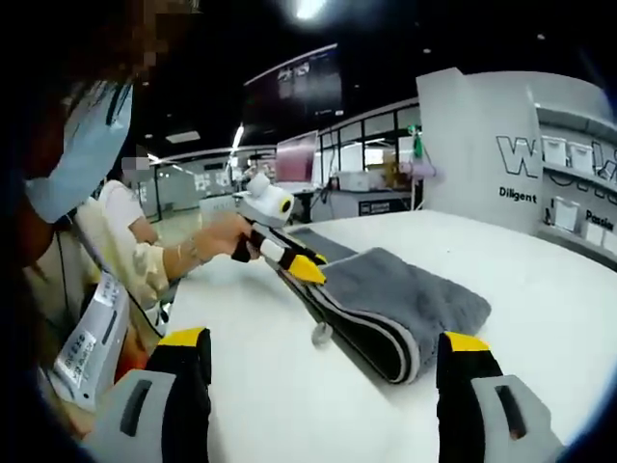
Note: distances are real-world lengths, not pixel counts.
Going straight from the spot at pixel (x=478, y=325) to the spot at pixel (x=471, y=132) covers 280.5 centimeters.
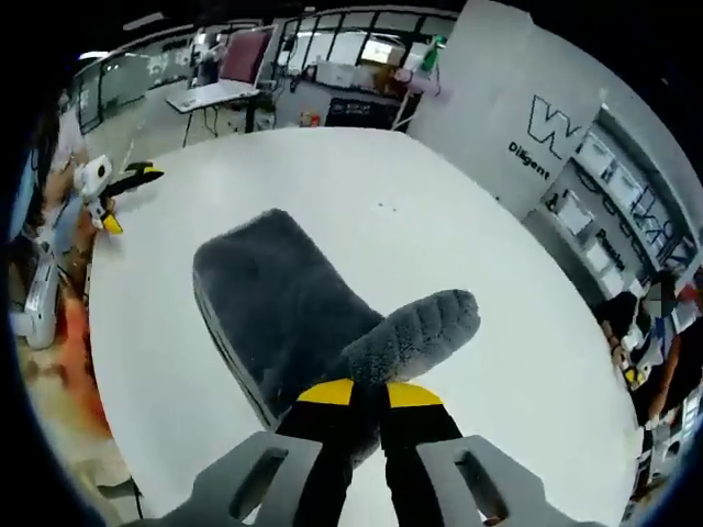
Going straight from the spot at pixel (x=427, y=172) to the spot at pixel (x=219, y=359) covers 76.3 centimeters.
